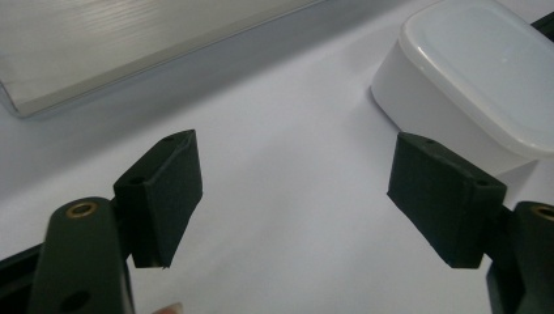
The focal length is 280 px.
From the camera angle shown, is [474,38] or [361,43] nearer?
[474,38]

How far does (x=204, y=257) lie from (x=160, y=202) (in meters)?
0.093

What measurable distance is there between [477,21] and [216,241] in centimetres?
24.0

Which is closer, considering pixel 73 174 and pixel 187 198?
pixel 187 198

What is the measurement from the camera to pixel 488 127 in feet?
0.547

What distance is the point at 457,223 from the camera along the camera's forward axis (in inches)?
3.05

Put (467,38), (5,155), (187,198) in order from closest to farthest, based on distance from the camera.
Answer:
(187,198) → (5,155) → (467,38)

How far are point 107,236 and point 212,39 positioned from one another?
0.644ft

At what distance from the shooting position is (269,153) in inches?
7.75

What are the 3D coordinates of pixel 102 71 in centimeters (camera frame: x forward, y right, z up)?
(18.5, -11.5, 5.7)

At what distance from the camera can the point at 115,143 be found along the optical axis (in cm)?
17.9

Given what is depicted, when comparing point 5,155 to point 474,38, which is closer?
point 5,155

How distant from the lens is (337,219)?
18.4 cm

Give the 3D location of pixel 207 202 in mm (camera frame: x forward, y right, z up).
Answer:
(173, -43, -27)

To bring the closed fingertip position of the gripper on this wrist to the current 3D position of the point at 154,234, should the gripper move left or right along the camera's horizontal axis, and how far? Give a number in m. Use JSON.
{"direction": "left", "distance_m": 0.037}

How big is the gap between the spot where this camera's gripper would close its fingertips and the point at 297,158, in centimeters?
9.2

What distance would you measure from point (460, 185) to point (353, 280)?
11.2 cm

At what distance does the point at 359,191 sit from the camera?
7.75 inches

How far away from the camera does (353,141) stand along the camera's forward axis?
216mm

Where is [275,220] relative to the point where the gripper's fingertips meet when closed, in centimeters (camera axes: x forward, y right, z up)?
(6.8, -0.6, -4.4)

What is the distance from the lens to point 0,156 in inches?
6.36

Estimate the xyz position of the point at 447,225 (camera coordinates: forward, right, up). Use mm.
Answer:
(81, 49, -20)

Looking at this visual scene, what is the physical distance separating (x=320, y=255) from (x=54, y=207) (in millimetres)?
153

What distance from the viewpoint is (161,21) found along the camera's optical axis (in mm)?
215

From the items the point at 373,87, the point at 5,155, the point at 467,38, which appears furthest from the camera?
the point at 373,87

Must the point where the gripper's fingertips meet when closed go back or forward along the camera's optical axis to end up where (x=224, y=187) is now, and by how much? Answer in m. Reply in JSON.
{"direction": "forward", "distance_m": 0.071}

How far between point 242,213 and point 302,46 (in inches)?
6.38
